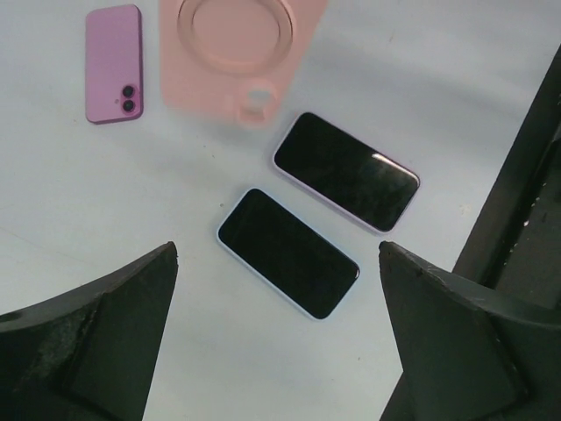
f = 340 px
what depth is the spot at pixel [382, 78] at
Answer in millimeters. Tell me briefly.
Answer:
Roughly 375 mm from the viewpoint.
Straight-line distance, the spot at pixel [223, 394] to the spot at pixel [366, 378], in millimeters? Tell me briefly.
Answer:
Roughly 148 mm.
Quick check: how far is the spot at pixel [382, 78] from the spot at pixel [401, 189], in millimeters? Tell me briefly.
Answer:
About 128 mm.
